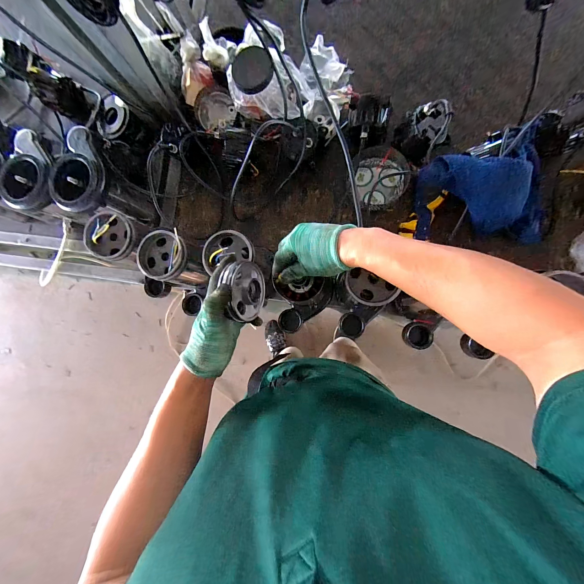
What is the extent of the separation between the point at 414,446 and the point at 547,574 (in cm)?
10.4

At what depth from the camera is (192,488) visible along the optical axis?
9.49 inches

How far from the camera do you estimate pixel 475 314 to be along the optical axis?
0.277 meters

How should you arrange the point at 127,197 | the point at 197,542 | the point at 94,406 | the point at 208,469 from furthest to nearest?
the point at 94,406 → the point at 127,197 → the point at 208,469 → the point at 197,542

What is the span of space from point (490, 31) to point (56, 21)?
0.842 metres

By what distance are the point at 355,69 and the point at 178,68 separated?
0.439 m

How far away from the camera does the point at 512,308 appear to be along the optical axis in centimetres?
24.5

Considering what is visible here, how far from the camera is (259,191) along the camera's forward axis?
2.153 feet

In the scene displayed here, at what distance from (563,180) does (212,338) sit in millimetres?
738

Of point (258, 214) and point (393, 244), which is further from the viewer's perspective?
point (258, 214)

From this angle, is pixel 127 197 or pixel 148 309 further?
pixel 148 309

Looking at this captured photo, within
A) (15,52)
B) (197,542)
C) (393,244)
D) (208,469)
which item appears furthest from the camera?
(15,52)

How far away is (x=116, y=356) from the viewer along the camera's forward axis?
1.651 meters

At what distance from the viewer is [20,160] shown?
0.526 m

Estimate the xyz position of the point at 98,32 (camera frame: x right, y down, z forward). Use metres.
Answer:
(-0.321, -0.430, 0.430)

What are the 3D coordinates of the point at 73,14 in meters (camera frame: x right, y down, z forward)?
(-0.340, -0.432, 0.404)

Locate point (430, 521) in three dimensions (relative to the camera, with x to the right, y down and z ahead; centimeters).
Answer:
(8.6, 14.3, 16.1)

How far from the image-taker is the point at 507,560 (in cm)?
14.3

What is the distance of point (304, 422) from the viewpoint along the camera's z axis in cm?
29.4

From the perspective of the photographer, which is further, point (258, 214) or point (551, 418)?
point (258, 214)

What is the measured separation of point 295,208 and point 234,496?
0.568 metres

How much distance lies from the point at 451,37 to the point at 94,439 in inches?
104.75

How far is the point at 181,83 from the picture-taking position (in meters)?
0.631
